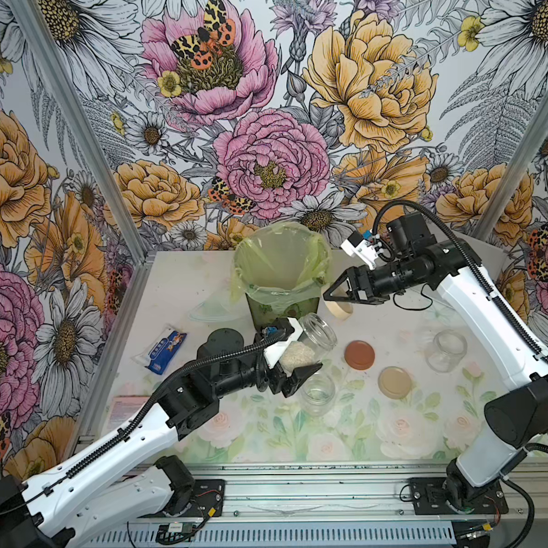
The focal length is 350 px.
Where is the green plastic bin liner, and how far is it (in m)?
(283, 266), 0.938 m
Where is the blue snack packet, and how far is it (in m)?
(159, 353), 0.951 m
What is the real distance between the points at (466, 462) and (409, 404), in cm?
25.4
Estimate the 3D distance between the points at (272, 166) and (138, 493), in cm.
84.6
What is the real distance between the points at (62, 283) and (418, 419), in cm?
95.0
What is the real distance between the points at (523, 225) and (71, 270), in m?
1.25
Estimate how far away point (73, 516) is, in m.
0.44
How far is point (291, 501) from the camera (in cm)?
76.5
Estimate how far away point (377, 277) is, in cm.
65.4
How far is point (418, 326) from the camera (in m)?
1.03
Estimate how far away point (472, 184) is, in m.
1.07
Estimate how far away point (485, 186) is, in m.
1.07
